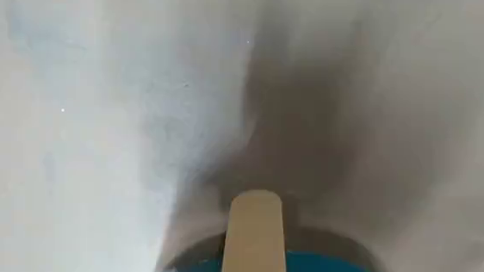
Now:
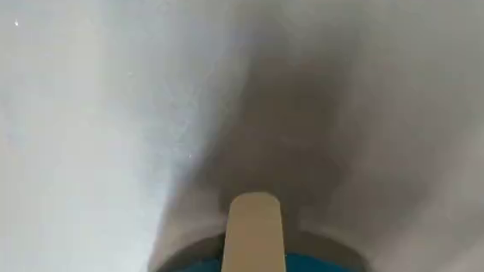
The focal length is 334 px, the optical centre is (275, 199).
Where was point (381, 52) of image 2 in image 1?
[370, 122]
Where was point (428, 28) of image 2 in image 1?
[410, 103]
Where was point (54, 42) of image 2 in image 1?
[92, 122]
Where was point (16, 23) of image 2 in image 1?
[63, 109]
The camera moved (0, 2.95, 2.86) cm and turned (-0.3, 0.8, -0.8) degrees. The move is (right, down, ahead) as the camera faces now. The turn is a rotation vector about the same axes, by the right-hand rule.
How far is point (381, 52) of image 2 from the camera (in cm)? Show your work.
Match in image 1: (370, 122)
Lens distortion: small
With the camera's turn undone = (370, 122) rotated by (0.3, -0.8, 0.8) degrees = (366, 122)
Disparity in y = 122 - 52 = 70 px
Pixels from centre = 122 - 199 = -77 px
Depth = (focal length × move down - pixels from centre × move ahead) / disparity = (334 × 2.95 - (-77) × 2.86) / 70 = (985.3 - (-220.22)) / 70 = 1205.52 / 70 = 17.2 cm
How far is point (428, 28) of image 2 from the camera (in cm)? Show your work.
Match in image 1: (410, 103)
Lens distortion: small
With the camera's turn undone = (410, 103) rotated by (0.3, -0.8, 0.8) degrees = (406, 103)
Disparity in y = 103 - 28 = 75 px
Pixels from centre = 103 - 199 = -96 px
Depth = (focal length × move down - pixels from centre × move ahead) / disparity = (334 × 2.95 - (-96) × 2.86) / 75 = (985.3 - (-274.56)) / 75 = 1259.86 / 75 = 16.8 cm
